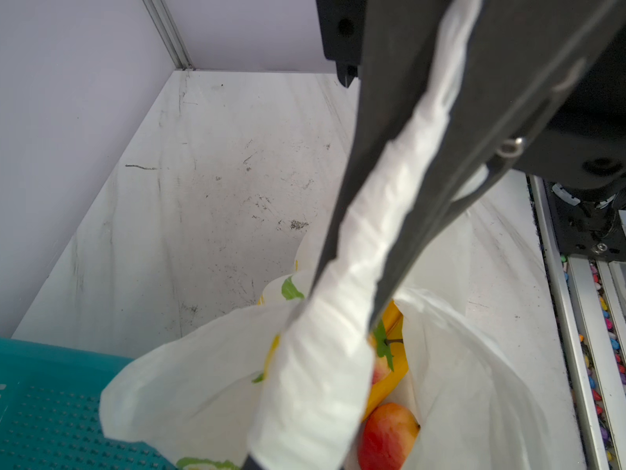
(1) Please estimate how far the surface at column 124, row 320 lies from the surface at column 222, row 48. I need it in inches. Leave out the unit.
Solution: 23.2
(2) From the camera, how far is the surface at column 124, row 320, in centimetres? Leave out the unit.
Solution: 35.5
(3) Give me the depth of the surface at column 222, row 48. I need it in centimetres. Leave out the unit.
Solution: 60.9
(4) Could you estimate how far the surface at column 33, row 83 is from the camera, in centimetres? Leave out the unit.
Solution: 35.9
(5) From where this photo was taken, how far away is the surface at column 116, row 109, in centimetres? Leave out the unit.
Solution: 49.4
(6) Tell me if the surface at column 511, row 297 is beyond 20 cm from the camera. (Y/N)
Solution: Y
